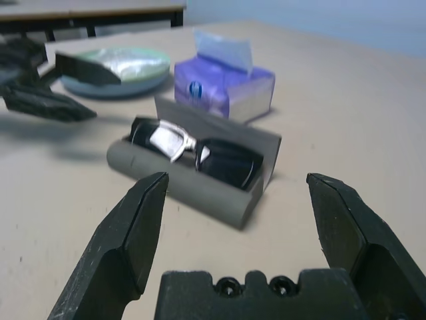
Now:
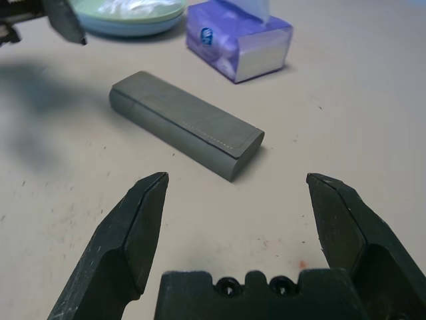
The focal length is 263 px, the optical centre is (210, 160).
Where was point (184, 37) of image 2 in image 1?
[172, 92]
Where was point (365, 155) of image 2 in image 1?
[366, 187]
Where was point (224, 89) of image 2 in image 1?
hidden
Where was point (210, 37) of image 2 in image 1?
[199, 89]
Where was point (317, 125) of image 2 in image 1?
[313, 162]
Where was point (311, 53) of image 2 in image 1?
[292, 95]
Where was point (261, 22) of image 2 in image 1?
[246, 73]
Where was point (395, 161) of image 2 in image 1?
[395, 189]
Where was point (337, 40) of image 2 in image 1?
[313, 82]
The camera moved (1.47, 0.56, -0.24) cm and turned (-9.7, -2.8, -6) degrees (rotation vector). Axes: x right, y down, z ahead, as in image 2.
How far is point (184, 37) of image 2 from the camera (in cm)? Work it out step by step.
In image 1: (172, 92)
Lens distortion: small
With the camera's turn undone = (172, 92) rotated by (9.7, 2.8, 6) degrees = (193, 39)
Shift in x = 193 - 184 = 9 px, too small to triangulate
Depth by eye ≈ 41.8 cm
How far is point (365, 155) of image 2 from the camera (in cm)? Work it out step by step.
In image 1: (366, 187)
Lens distortion: small
With the camera's turn undone = (366, 187) rotated by (9.7, 2.8, 6) degrees = (381, 160)
Shift in x = 381 - 365 = 16 px
Pixels from centre = 381 - 210 = 171 px
Depth = (focal length × move right - pixels from centre × move ahead) / shift = (263 × 1.47 - 171 × (-0.24)) / 16 = (386.61 - (-41.04)) / 16 = 427.65 / 16 = 26.7 cm
